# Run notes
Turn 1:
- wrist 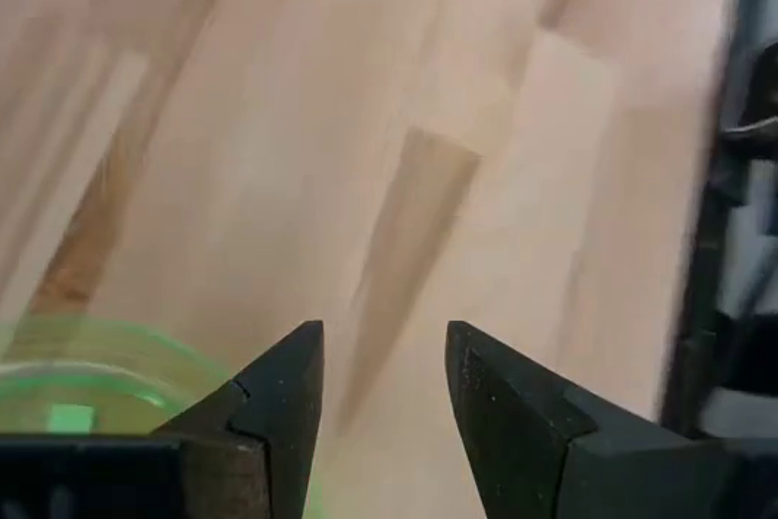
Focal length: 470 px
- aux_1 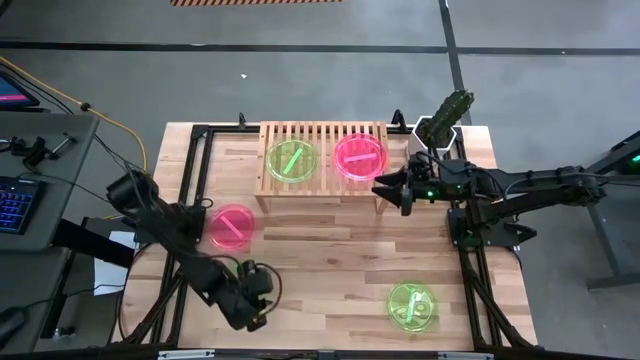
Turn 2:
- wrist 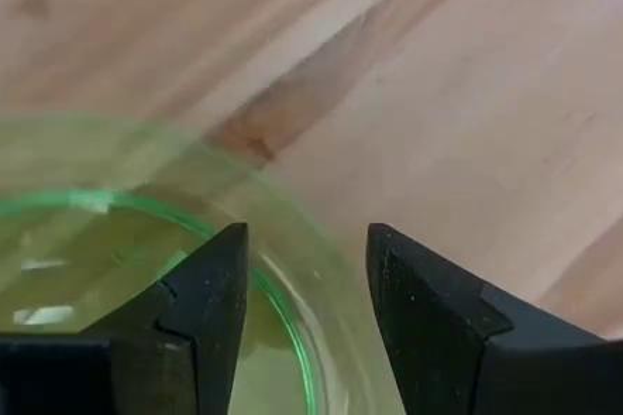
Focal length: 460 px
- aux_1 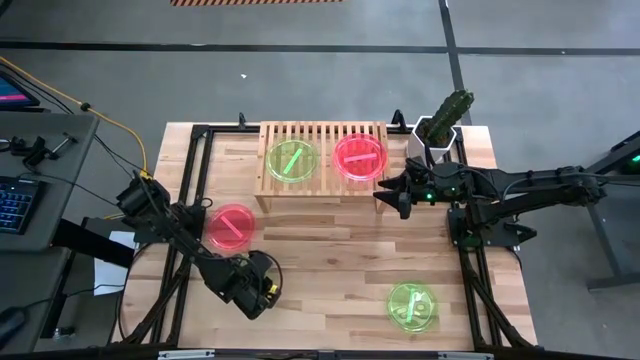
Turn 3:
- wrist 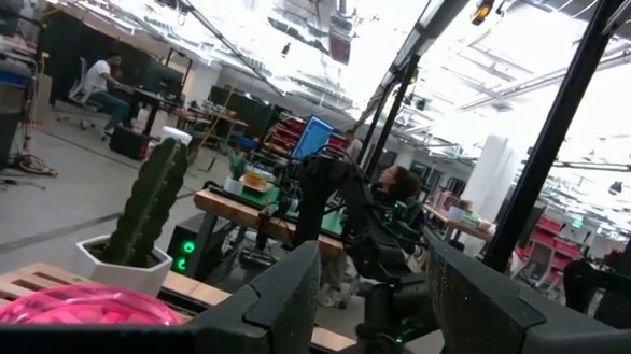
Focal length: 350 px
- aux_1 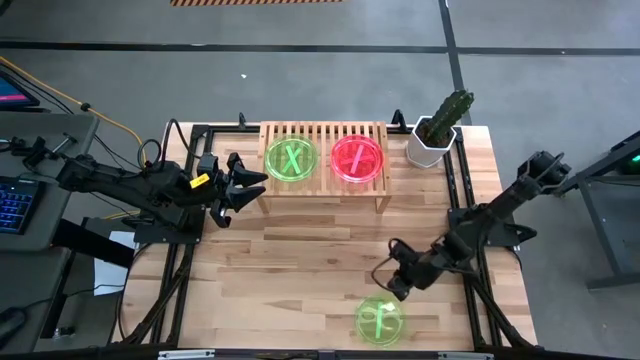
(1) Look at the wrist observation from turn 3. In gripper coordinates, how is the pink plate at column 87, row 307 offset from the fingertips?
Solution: left 0.294 m, down 0.187 m and forward 0.215 m
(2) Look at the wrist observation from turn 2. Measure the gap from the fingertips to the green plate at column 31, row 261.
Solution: around 0.069 m
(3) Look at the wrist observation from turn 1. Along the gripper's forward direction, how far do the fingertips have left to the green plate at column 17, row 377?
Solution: around 0.027 m
